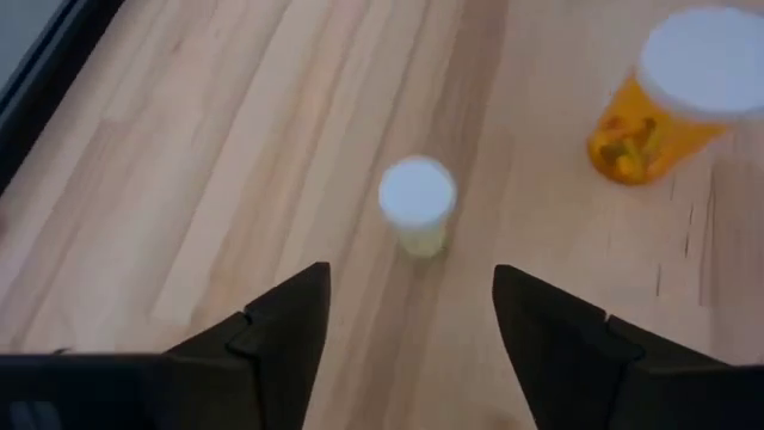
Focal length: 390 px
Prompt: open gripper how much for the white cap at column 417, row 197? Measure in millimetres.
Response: 27 mm.

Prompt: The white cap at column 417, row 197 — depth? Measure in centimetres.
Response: 13.9 cm.

